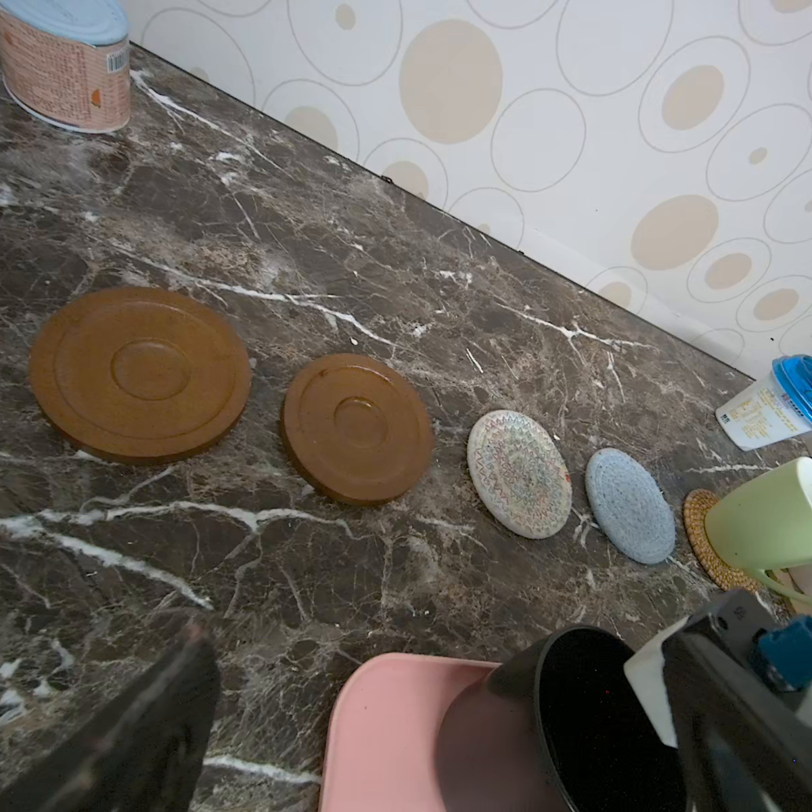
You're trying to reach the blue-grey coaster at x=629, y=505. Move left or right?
Right

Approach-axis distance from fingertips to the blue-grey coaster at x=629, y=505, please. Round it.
Approx. 28 centimetres

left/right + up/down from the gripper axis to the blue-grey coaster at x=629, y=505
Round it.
18 centimetres to the right and 18 centimetres down

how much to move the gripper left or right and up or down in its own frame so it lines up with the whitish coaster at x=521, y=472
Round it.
7 centimetres to the right and 13 centimetres down

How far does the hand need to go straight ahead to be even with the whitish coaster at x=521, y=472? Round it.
Approx. 25 centimetres

